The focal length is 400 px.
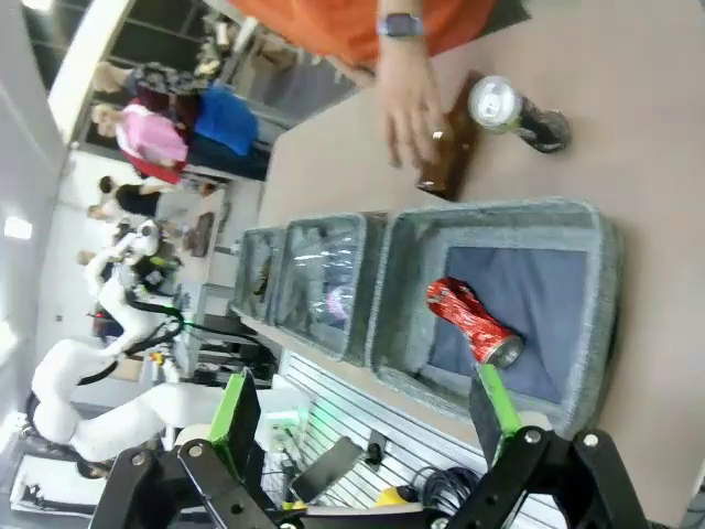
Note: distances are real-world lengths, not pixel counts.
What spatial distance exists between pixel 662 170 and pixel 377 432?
2.355 ft

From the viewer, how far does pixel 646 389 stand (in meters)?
0.295

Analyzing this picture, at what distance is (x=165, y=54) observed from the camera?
4.596 metres

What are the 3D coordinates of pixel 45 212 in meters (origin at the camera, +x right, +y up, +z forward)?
(-4.081, 0.799, 4.158)

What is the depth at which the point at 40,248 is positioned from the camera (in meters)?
4.120

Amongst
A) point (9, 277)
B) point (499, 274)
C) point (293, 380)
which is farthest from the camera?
point (9, 277)

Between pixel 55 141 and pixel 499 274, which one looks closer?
pixel 499 274

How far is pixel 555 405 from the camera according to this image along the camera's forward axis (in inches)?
14.27

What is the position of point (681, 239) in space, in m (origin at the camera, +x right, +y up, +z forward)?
(0.311, 0.031, 0.288)

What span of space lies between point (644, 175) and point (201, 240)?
246.9 centimetres

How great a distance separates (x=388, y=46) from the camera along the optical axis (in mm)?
478

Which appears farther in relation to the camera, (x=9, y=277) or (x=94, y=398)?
(x=94, y=398)

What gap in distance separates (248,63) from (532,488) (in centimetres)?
455.8

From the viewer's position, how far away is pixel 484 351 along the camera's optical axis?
402 mm

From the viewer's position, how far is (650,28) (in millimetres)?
308

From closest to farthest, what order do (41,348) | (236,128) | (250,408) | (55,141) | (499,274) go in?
(250,408)
(499,274)
(236,128)
(55,141)
(41,348)

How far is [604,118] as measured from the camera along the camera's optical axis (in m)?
0.368

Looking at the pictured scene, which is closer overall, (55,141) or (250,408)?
(250,408)

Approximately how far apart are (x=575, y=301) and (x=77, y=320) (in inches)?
238.98

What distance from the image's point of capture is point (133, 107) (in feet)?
7.724

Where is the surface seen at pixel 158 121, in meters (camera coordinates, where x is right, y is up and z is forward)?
(-1.315, 1.014, 2.345)

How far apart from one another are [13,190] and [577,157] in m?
4.308

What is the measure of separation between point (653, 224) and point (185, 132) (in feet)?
7.834
